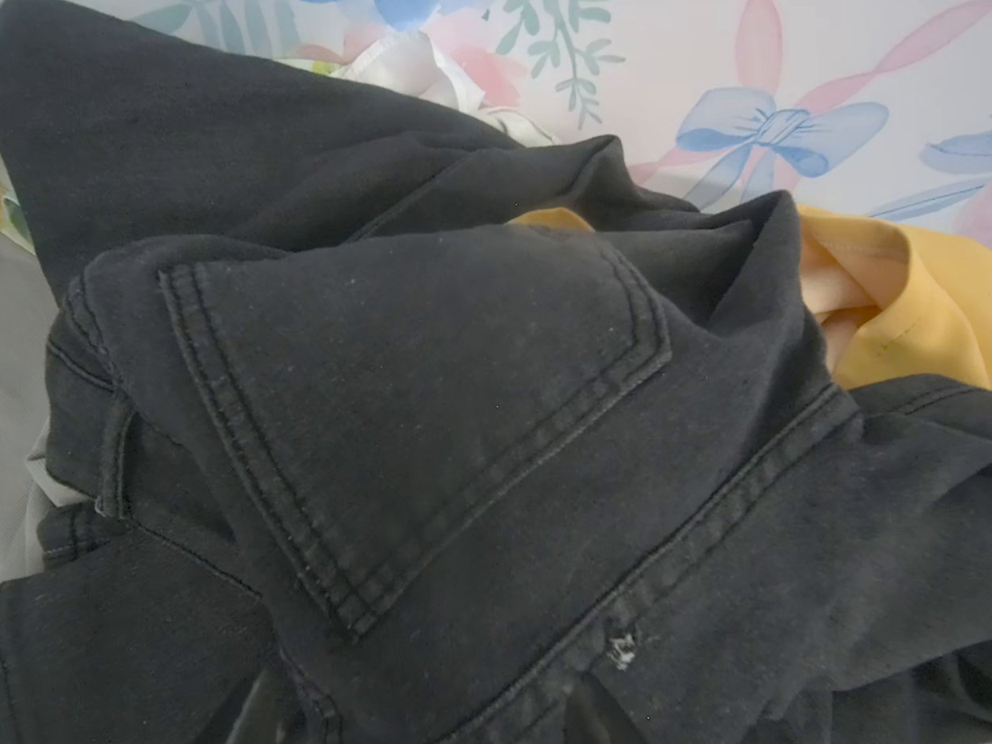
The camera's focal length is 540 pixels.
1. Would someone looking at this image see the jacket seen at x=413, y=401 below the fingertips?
Nope.
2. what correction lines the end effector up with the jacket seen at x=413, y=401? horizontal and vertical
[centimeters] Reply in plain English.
About 0.0 cm left and 2.3 cm up.
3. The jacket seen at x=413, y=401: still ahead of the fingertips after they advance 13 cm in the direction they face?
nope
